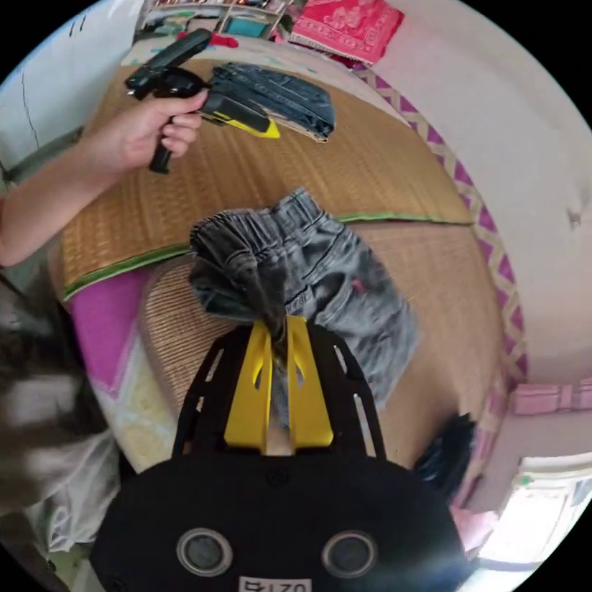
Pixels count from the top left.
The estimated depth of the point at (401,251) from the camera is 709 mm.
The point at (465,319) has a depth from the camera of 883 mm.
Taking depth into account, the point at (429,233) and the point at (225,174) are 935 mm apart.
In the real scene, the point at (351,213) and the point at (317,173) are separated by 168 mm, point to point.
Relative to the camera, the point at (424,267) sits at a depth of 767 mm.
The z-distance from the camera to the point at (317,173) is 599 mm.
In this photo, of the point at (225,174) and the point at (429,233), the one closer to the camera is the point at (225,174).
